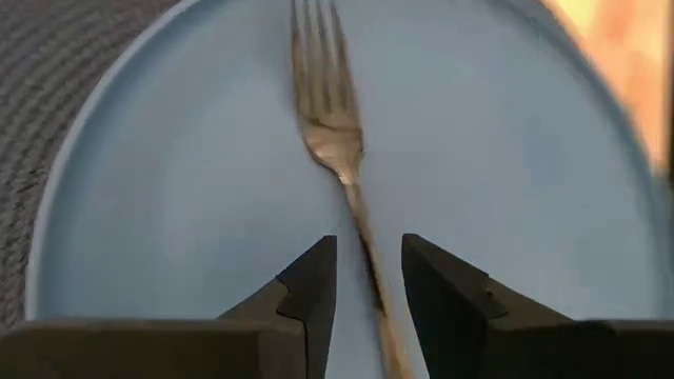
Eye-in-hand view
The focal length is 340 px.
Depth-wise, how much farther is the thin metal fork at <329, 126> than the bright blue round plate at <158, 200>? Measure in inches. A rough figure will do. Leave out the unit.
1
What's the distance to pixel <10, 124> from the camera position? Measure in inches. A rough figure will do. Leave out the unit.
5
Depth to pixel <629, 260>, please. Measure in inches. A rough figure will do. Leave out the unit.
7
